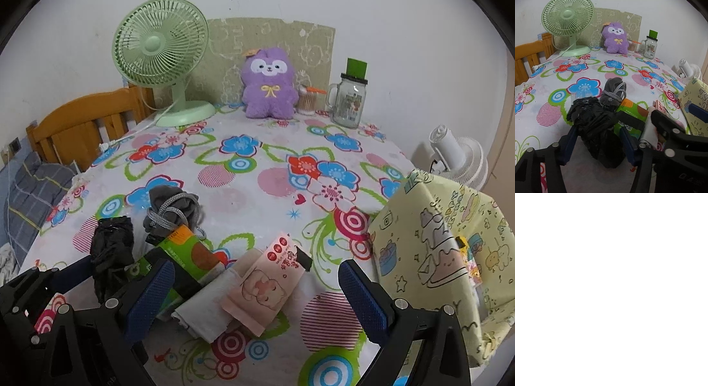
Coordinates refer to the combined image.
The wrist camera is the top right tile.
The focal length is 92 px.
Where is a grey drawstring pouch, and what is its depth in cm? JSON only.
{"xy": [612, 92], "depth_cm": 15.2}
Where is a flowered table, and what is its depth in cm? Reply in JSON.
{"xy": [552, 116], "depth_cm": 16.2}
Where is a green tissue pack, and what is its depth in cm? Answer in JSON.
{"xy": [630, 117], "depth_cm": 13.6}
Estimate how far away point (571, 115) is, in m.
0.120
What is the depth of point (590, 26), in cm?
40.8
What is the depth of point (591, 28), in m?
0.418
